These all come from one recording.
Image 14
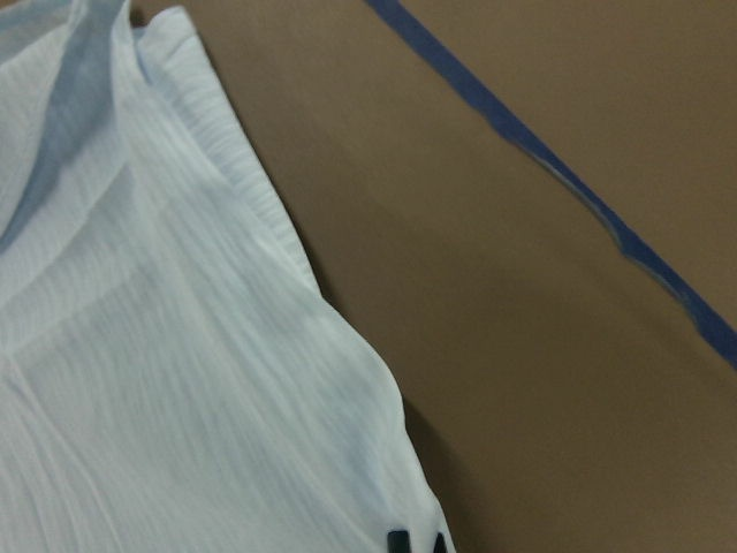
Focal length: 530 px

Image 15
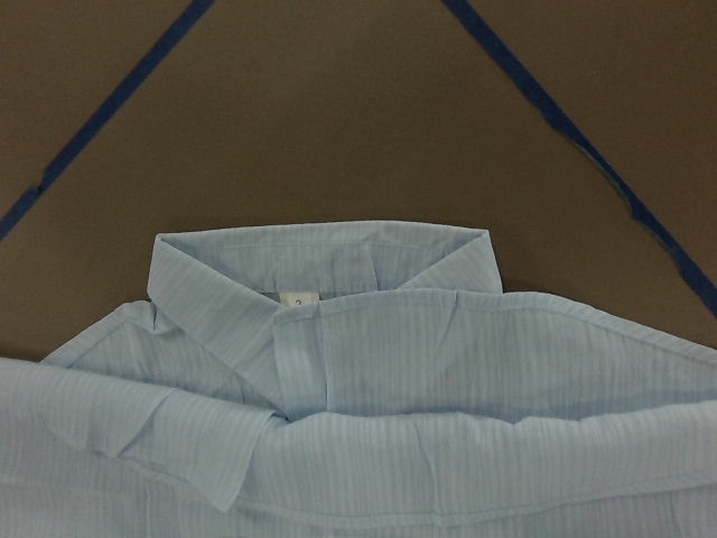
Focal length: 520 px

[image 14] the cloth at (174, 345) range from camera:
22.4 cm
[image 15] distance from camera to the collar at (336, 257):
30.7 cm
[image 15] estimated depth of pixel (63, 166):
32.7 cm
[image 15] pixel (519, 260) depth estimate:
29.2 cm
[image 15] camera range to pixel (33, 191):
33.3 cm
